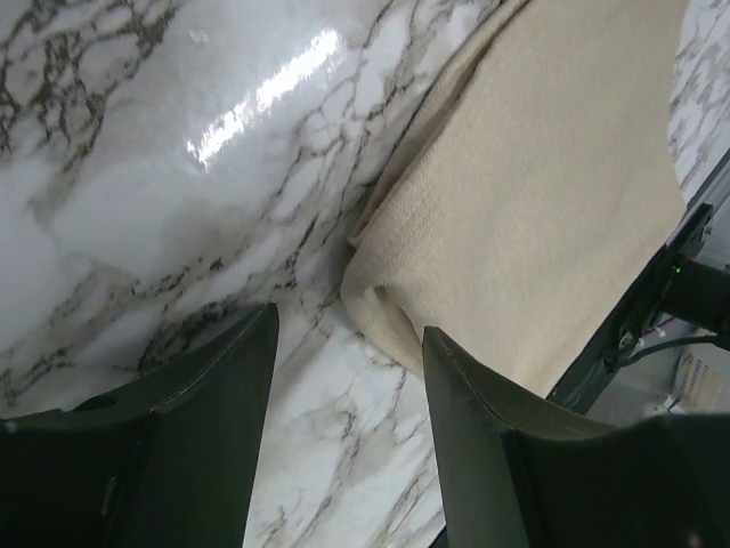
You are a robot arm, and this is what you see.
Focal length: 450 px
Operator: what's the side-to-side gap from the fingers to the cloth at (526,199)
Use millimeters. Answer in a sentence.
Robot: With respect to the gripper tips, the lateral displacement of the cloth at (526,199) is 87mm to the right.
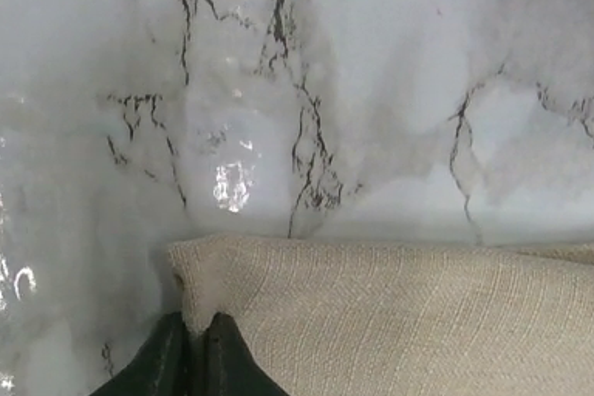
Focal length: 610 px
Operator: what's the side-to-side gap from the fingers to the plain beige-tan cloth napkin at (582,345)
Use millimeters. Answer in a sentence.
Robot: With respect to the gripper tips, the lateral displacement of the plain beige-tan cloth napkin at (582,345) is 105mm to the right.
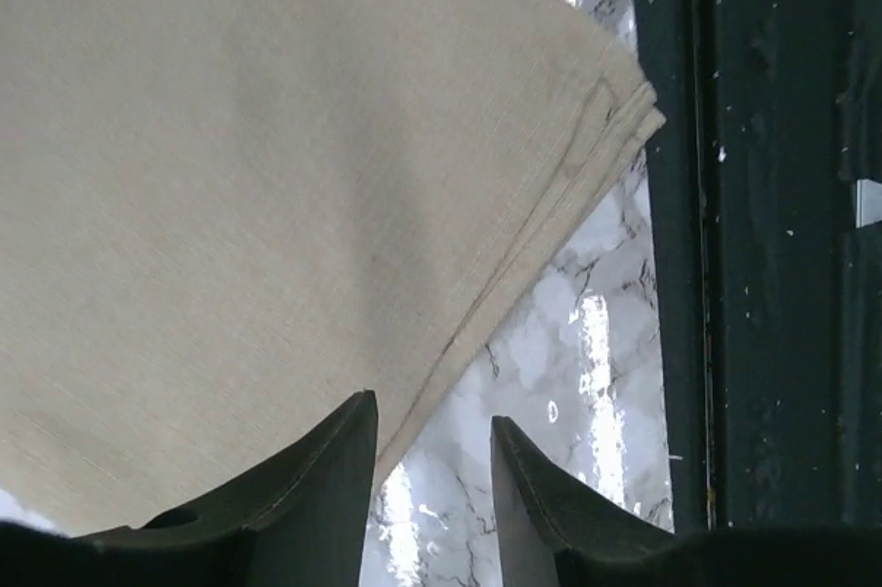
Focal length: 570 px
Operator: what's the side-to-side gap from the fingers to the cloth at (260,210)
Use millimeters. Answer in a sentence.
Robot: With respect to the gripper tips, the lateral displacement of the cloth at (260,210) is 60mm to the left.
